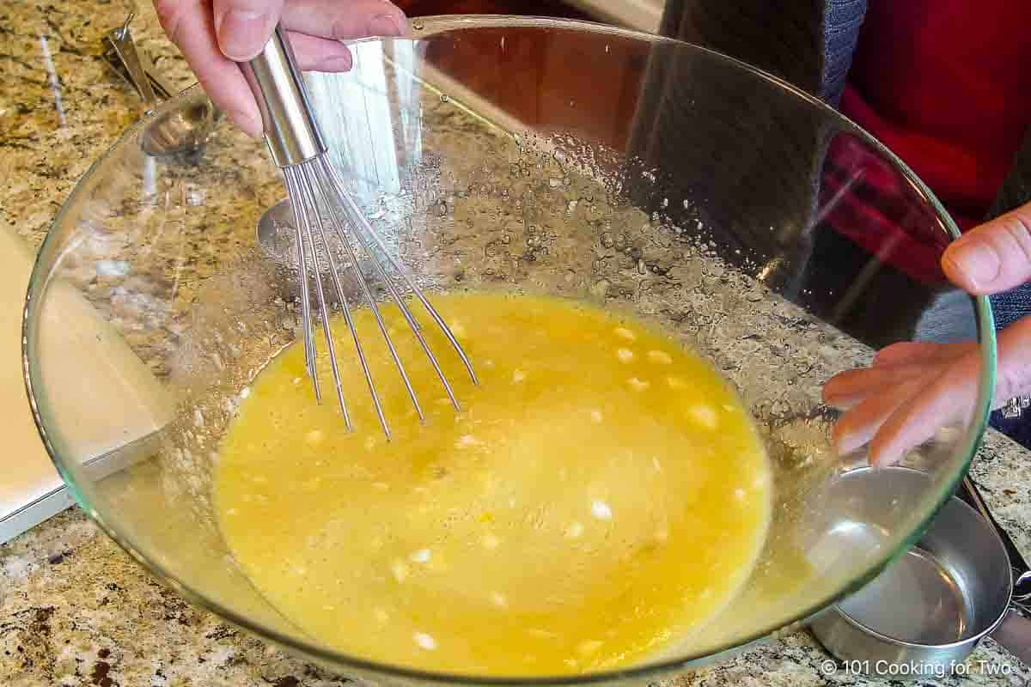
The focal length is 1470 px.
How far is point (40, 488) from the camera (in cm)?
52.2
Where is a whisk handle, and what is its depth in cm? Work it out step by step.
Pixel: (283, 103)
Opposite edges: (267, 42), (299, 163)
Apparent size = sqrt((299 - 267)^2 + (163 - 42)^2) = 125 px
Physical size ≈ 4.1 cm
Depth = focal length * physical size / apparent size = 1470 * 4.1 / 125 = 48.2 cm
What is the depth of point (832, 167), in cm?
54.3
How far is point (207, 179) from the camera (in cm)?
58.0
